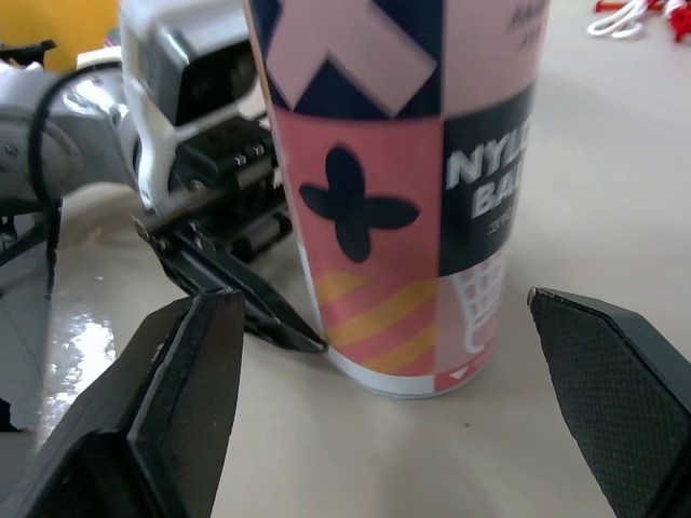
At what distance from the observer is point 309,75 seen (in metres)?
0.078

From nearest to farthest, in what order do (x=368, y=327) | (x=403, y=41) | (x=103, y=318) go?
(x=403, y=41), (x=368, y=327), (x=103, y=318)

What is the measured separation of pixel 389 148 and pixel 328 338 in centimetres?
7.3

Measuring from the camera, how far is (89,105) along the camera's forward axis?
203mm

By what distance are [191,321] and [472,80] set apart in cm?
6.6

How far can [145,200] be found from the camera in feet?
0.587

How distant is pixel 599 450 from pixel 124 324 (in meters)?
0.166

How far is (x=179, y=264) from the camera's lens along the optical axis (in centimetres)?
14.9

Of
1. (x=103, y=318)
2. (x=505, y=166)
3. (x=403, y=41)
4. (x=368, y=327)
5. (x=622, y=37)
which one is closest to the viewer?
(x=403, y=41)

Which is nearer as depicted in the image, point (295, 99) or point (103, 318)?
point (295, 99)

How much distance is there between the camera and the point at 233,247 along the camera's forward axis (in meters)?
0.169

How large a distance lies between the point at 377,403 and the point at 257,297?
5.1 cm

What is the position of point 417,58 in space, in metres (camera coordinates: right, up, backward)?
(0.012, 0.035, -0.072)

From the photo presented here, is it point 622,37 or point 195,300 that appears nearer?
point 195,300

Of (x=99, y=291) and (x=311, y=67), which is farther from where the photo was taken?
(x=99, y=291)

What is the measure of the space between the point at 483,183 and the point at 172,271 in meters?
0.115

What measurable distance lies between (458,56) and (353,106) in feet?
0.066

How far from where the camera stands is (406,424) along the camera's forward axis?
123 mm

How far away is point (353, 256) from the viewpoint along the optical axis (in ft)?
0.339

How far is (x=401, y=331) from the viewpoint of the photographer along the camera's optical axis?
0.117 metres

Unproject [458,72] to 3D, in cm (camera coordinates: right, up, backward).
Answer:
(2.0, 3.3, -7.5)

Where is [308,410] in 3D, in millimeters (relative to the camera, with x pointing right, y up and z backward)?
(-12, -47, -131)

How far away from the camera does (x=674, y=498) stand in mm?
61
